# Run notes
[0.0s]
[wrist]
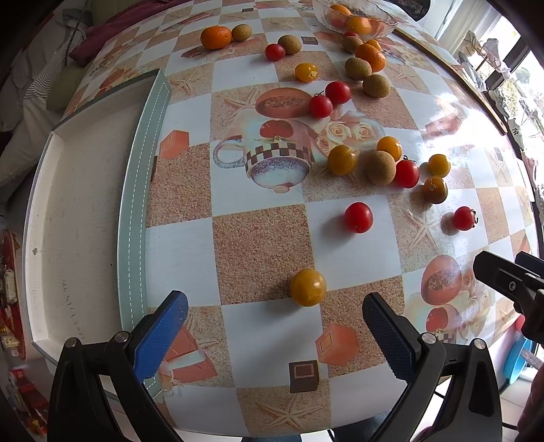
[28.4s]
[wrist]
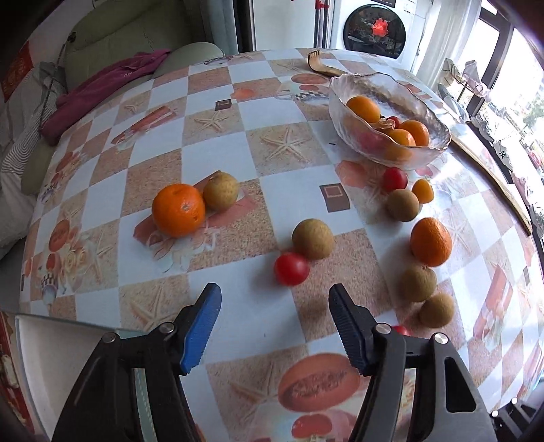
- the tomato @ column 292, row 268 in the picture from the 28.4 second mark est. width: 22 mm.
